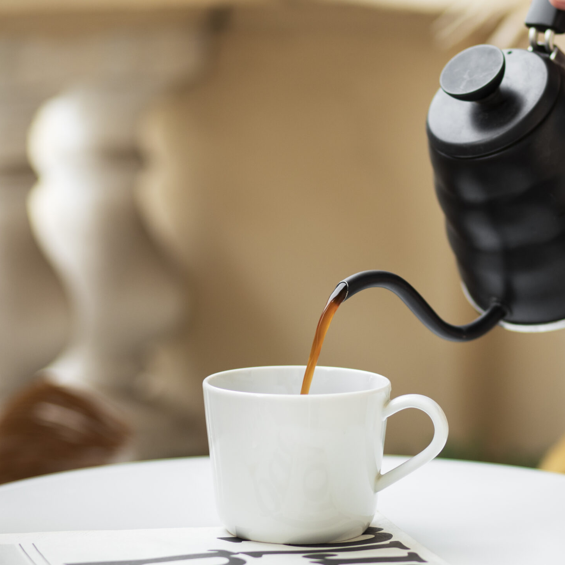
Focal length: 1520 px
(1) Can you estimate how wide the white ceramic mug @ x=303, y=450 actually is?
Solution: 99 millimeters
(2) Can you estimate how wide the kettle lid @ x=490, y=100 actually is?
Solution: 83 millimeters
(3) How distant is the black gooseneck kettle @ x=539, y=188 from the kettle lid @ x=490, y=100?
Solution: 60 millimeters
